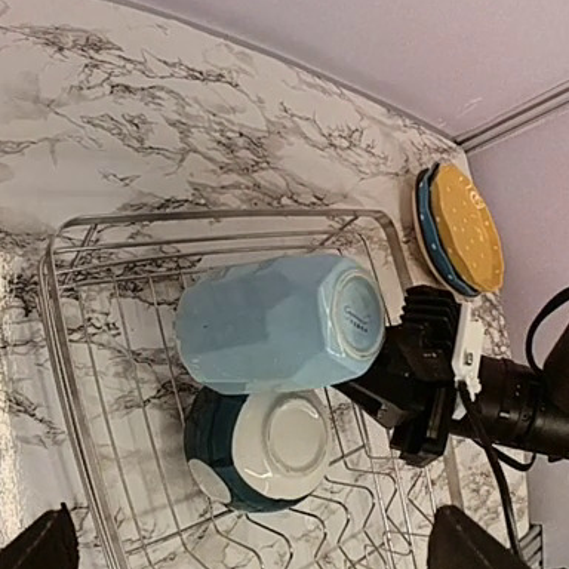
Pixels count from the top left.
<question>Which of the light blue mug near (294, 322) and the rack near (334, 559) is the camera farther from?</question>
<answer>rack</answer>
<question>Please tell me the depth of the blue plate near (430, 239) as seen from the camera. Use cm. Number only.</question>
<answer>61.3</answer>
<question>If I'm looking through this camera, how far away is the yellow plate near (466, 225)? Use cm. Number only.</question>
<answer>67.2</answer>
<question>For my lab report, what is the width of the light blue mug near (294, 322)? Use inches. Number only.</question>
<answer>2.8</answer>
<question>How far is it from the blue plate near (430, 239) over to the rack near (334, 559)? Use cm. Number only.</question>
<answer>40.1</answer>
